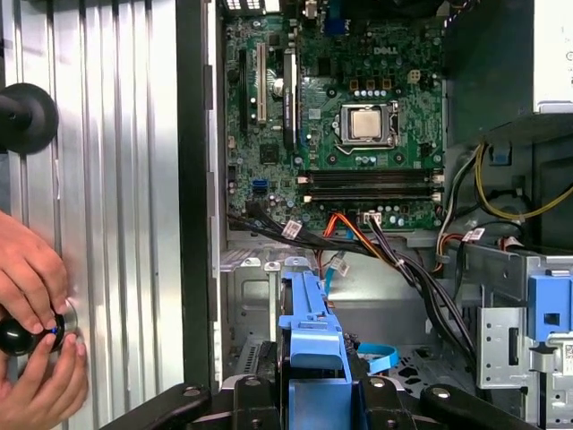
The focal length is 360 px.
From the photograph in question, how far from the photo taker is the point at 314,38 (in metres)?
0.398

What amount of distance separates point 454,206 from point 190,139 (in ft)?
0.984

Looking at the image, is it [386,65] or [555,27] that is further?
[386,65]

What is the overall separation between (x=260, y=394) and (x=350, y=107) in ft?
1.157

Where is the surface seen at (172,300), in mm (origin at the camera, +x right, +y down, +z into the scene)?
(-139, 99, 429)

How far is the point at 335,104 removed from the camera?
39.9 cm

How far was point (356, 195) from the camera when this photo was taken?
0.393 metres

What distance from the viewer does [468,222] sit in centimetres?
40.7

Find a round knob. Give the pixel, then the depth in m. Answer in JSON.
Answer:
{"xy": [18, 334], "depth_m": 0.385}

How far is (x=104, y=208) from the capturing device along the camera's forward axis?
0.429 metres

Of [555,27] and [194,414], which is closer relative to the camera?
[194,414]

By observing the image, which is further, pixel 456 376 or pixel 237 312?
pixel 237 312

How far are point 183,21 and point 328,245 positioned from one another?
21.9cm

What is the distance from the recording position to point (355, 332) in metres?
0.425

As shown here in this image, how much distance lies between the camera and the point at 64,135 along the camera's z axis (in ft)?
1.401

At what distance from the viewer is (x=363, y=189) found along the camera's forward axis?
0.394 m

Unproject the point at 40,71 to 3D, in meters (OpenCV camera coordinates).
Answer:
(-0.299, -0.180, 0.426)

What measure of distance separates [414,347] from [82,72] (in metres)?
0.520
